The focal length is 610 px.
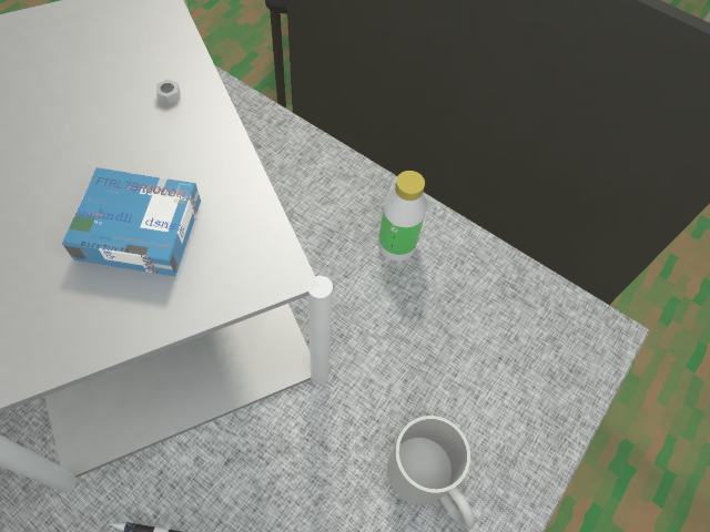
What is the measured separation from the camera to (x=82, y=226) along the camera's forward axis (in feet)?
1.52

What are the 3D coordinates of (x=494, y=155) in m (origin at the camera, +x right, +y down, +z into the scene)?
(0.257, -0.204, 1.132)

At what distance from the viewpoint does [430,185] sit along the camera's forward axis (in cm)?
131.7

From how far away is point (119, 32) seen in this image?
60.2 cm

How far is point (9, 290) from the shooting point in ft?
1.52

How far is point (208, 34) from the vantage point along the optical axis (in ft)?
7.24

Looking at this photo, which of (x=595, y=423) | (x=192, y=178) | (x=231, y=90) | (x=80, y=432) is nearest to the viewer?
(x=192, y=178)

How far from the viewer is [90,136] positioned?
1.767ft

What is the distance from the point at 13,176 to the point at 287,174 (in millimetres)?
350

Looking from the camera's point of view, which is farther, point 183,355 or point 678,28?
point 678,28

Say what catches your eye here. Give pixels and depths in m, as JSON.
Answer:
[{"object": "mug", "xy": [432, 466], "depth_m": 0.628}, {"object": "bottle", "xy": [403, 216], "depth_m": 0.665}, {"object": "box", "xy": [133, 222], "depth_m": 0.468}, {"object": "nut", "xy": [165, 88], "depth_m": 0.565}]

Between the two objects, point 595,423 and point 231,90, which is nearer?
point 595,423

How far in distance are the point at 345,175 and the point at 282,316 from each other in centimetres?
21.8

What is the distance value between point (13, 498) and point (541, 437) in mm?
535

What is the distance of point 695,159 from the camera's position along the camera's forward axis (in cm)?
88.4

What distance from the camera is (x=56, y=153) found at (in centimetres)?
52.8

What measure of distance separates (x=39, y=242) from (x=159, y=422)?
0.24 metres

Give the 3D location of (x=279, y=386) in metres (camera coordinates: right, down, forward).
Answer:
(-0.081, 0.129, 0.656)
